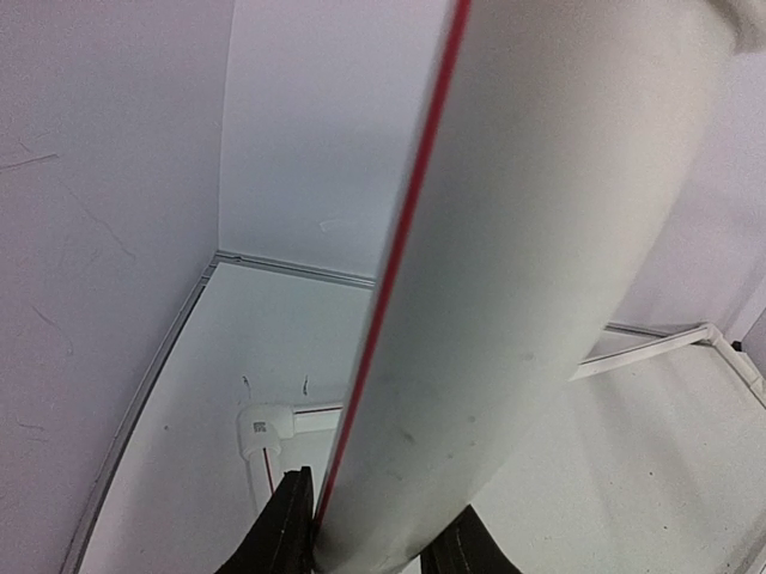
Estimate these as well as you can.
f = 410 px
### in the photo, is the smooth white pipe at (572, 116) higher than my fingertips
Yes.

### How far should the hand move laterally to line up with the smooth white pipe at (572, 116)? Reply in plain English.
Probably 1.8 cm right.

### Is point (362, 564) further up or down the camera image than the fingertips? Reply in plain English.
Point (362, 564) is further down in the camera image.

